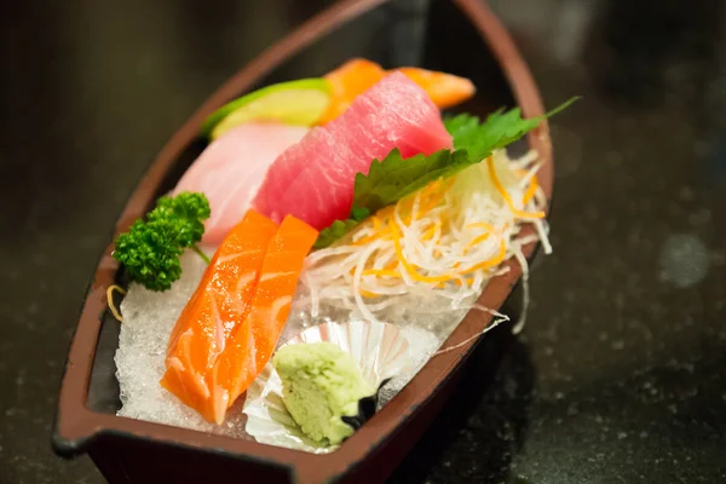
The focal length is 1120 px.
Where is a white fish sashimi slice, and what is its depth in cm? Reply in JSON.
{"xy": [236, 172], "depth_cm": 37.4}
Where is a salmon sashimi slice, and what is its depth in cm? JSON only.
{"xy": [217, 312], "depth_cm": 32.3}
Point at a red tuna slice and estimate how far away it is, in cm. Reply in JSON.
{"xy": [351, 153], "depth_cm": 35.5}
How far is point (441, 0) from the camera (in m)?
0.444
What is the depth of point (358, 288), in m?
0.343
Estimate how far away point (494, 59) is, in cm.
41.9
